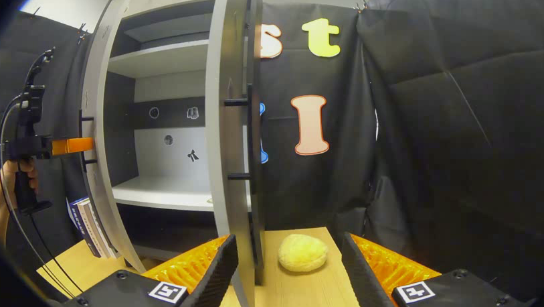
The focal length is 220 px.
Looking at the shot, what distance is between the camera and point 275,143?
37.47 inches

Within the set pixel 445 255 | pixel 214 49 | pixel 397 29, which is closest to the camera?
pixel 214 49

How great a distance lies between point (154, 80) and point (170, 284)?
0.78 metres

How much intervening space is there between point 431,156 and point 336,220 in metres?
0.64

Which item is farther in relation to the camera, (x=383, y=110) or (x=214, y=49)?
(x=383, y=110)

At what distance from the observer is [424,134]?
0.51m

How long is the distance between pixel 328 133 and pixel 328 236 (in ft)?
1.71

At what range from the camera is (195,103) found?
2.225 feet

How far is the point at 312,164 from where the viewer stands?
970 mm

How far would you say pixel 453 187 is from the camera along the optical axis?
1.320 ft

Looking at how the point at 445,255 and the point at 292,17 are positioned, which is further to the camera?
the point at 292,17

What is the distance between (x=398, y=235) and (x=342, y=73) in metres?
0.88

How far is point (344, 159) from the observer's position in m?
0.96

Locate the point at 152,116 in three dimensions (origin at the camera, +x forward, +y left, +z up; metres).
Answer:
(0.675, 0.430, 0.145)

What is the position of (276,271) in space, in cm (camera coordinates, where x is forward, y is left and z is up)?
(59.1, -0.6, -42.5)

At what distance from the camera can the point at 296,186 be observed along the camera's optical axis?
0.98 m

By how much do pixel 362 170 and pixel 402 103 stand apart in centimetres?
43.3

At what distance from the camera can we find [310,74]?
927mm

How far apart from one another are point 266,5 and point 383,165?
1087 mm

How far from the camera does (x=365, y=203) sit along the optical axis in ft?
3.10

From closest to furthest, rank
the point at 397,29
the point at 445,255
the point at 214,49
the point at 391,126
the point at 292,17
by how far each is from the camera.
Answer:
the point at 214,49
the point at 445,255
the point at 397,29
the point at 391,126
the point at 292,17

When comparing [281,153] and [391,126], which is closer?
[391,126]

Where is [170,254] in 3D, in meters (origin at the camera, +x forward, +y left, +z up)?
(0.511, 0.300, -0.328)
